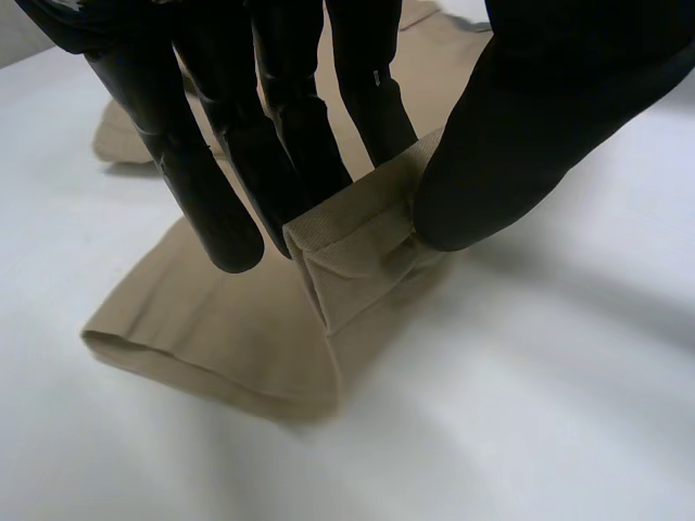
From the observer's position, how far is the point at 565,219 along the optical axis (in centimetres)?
30.1

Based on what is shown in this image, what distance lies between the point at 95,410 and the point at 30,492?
2.02 inches

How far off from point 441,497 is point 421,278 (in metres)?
0.13

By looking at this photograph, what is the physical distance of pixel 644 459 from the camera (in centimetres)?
21.5

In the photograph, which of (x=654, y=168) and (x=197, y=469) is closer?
(x=197, y=469)

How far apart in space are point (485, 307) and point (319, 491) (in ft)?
0.48

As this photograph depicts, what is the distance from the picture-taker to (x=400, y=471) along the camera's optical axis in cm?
22.6

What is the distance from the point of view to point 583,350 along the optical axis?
9.79 inches

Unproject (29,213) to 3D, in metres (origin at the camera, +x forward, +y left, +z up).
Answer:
(0.391, 0.295, 0.047)

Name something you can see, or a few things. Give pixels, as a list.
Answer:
- leg hem [348, 244]

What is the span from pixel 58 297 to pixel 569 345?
1.203 feet

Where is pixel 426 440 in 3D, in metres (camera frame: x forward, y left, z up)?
(0.232, -0.042, -0.096)

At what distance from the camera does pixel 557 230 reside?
11.65 inches

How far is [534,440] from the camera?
22.7cm

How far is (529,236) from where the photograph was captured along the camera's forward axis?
0.30 meters

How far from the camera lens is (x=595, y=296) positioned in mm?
265

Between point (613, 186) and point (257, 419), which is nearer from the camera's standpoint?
point (257, 419)

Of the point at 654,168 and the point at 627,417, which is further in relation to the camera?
the point at 654,168
